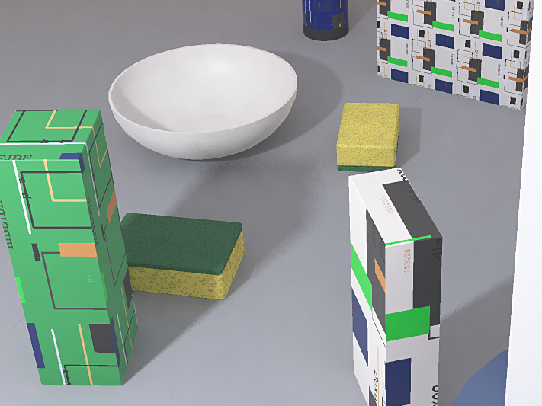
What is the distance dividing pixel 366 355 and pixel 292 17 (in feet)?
2.349

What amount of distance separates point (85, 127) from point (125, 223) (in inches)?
8.78

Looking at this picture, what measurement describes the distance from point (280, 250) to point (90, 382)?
0.744 feet

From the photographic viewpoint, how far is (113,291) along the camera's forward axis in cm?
84.6

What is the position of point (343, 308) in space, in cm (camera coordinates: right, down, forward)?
(6.2, 9.0, 93.2)

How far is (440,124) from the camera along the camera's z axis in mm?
1178

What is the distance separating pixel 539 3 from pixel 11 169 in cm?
42.5

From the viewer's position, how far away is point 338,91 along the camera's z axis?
4.118 feet

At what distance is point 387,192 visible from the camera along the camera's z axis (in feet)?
2.437

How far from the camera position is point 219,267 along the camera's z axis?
935mm

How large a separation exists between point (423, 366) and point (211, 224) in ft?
0.976

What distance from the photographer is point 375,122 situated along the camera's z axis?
112.9cm

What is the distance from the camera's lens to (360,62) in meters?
1.312

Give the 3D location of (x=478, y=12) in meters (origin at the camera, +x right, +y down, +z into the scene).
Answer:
(0.219, -0.201, 1.160)

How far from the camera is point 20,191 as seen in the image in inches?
30.36

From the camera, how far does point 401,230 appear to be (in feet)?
2.314

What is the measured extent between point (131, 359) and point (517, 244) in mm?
441

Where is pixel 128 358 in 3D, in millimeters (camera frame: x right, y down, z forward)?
(-116, 127, 893)
